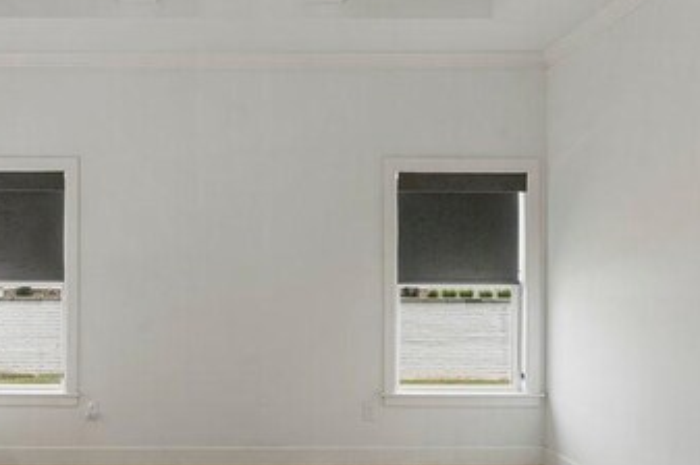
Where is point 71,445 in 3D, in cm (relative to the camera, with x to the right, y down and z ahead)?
(-201, 154, 509)

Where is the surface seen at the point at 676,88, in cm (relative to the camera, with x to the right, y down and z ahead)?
(167, -74, 424)

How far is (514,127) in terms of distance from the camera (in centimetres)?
579

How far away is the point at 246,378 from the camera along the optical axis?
5.33 metres

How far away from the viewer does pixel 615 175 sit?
4836mm

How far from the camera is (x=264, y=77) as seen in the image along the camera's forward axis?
5504 mm

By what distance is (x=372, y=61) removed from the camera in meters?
5.58

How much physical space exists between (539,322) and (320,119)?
7.22 ft

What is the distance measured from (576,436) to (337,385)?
1637mm

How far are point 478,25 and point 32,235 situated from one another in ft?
11.3

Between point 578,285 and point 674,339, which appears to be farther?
point 578,285

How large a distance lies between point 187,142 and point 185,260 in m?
0.87

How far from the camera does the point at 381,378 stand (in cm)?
549

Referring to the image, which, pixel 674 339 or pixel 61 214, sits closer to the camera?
pixel 674 339

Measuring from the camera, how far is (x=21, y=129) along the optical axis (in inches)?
205

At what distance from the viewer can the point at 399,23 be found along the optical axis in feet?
16.4

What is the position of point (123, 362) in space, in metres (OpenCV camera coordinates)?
(-1.64, 0.94, 5.19)

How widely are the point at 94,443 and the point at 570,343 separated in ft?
11.3

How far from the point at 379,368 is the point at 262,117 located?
2030mm

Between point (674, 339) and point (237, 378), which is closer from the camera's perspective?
point (674, 339)

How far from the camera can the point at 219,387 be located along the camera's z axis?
5.29 m
